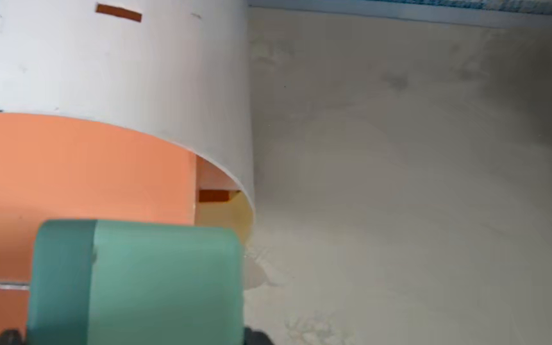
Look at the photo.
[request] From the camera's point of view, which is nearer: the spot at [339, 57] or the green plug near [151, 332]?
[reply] the green plug near [151, 332]
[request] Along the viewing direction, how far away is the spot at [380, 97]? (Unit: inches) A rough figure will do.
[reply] 18 inches
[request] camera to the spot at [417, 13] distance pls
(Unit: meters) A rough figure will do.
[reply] 0.50 meters
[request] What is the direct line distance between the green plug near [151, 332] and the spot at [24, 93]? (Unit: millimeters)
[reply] 122 millimeters
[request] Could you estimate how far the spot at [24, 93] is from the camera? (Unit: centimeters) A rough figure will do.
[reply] 16 centimeters
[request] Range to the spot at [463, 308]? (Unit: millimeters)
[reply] 390 millimeters
